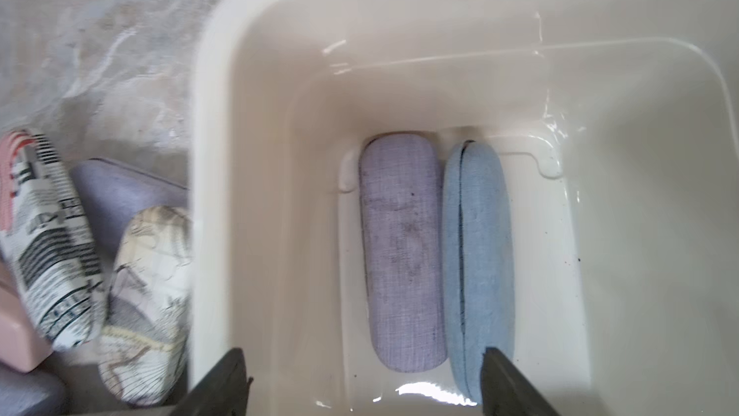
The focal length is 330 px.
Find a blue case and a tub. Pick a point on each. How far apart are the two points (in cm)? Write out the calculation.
Blue case: pixel (479, 269), depth: about 21.5 cm
Tub: pixel (202, 187), depth: about 10.6 cm
Offset across the image: about 13.9 cm
Depth offset = 21.5 - 10.6 = 10.9 cm
Distance = sqrt(offset across the image^2 + depth offset^2) = sqrt(13.9^2 + 10.9^2) = 17.7 cm
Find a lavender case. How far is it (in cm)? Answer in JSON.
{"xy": [400, 254], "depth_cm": 23.0}
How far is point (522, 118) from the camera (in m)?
0.259
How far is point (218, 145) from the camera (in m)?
0.108
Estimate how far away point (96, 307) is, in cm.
22.3
